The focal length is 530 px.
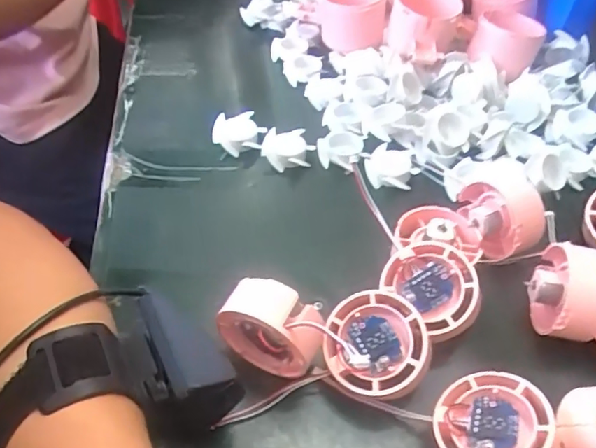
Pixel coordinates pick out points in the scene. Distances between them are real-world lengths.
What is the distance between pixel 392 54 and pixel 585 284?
0.26 metres

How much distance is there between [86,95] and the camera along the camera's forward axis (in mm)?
642

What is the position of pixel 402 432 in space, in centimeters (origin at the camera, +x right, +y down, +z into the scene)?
(5.5, 10.9, 28.0)

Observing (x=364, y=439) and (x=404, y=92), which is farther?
(x=404, y=92)

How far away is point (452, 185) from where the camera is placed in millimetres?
398

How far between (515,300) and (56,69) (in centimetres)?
55.8

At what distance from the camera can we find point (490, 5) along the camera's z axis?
0.48 metres

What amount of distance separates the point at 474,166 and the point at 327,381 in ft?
0.69

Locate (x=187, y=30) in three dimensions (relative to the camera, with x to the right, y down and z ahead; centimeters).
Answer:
(-10.6, -18.5, 51.2)

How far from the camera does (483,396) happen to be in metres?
0.27

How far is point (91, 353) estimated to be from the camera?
0.727ft

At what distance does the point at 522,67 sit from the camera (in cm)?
46.3

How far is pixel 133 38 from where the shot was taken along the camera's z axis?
1.643 ft

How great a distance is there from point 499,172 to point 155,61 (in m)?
0.34

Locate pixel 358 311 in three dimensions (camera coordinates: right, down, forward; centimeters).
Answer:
(3.2, 4.7, 28.6)

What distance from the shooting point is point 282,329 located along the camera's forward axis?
25.7cm

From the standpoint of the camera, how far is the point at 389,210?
0.41 metres

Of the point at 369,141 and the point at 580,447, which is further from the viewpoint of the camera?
the point at 369,141

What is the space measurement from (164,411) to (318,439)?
8.3 centimetres

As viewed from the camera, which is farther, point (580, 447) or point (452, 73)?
point (452, 73)

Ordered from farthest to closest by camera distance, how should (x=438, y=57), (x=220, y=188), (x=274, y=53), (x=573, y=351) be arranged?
(x=274, y=53) → (x=438, y=57) → (x=220, y=188) → (x=573, y=351)

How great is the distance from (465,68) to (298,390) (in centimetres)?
30.6

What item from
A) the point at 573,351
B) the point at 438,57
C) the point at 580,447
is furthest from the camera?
the point at 438,57
